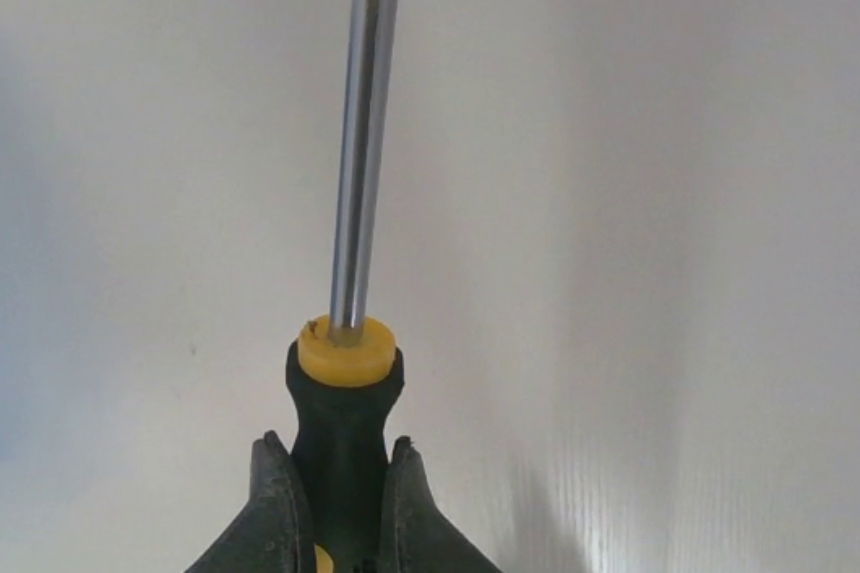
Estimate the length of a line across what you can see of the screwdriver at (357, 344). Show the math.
Actual size ≈ 1.8 cm
Edge pixels: (292, 344), (395, 344)
Size in the image = 395 - 292 = 103 px
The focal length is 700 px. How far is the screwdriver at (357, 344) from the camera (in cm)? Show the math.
Distance = focal length * actual size / size in the image = 700 * 1.8 / 103 = 12.2 cm
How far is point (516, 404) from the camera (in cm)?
35.6
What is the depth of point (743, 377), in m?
0.342
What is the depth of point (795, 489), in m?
0.373
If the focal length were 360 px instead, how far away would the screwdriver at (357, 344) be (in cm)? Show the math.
Distance = focal length * actual size / size in the image = 360 * 1.8 / 103 = 6.3 cm
